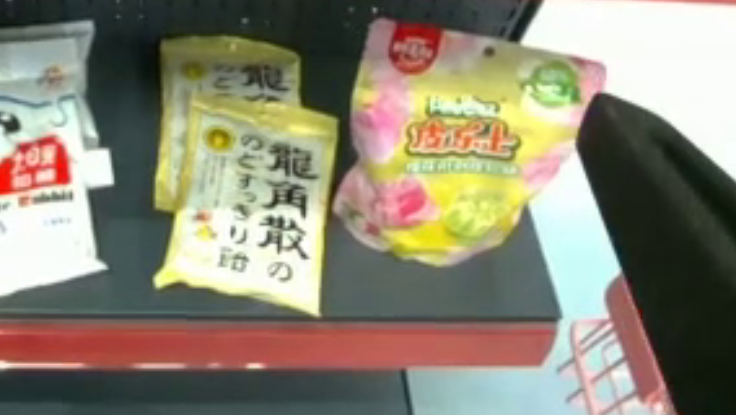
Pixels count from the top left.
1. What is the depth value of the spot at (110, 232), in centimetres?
roughly 67.8 centimetres
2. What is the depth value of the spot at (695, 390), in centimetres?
roughly 10.6 centimetres
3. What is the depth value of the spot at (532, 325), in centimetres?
roughly 74.8 centimetres
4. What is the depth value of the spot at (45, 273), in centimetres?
roughly 63.5 centimetres
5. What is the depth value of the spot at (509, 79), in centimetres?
roughly 63.8 centimetres
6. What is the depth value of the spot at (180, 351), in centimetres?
roughly 67.7 centimetres
